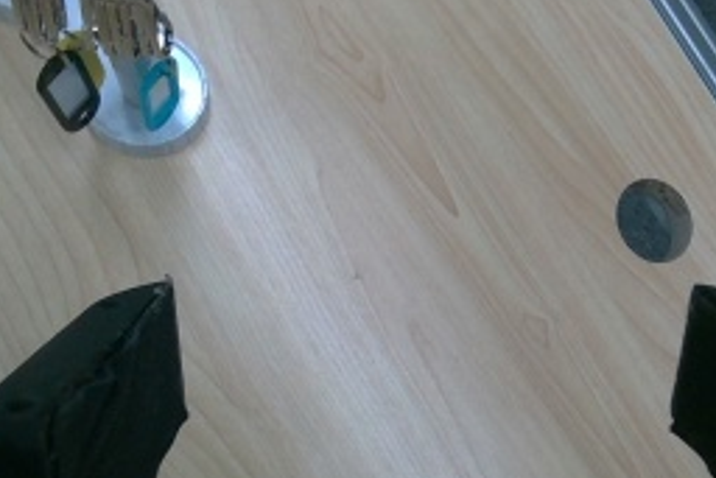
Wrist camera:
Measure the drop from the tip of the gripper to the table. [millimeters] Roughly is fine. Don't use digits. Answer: one hundred eighty-six millimetres
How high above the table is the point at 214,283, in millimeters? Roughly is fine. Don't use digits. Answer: zero millimetres
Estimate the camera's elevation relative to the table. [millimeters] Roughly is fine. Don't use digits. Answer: two hundred ninety-three millimetres
